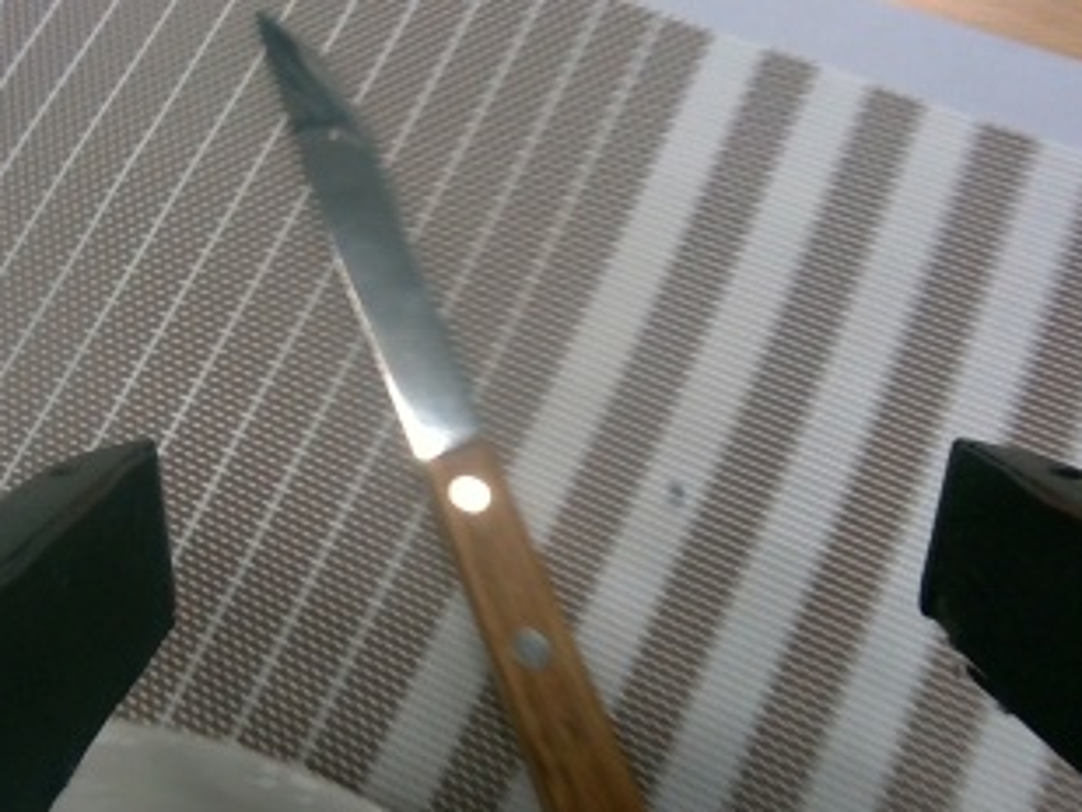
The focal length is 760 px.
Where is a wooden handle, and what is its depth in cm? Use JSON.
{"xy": [555, 712], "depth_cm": 12.9}
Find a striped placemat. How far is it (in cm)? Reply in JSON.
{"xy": [789, 278], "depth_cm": 14.8}
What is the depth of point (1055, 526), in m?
0.072
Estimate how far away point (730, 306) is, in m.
0.147
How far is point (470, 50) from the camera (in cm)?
16.4
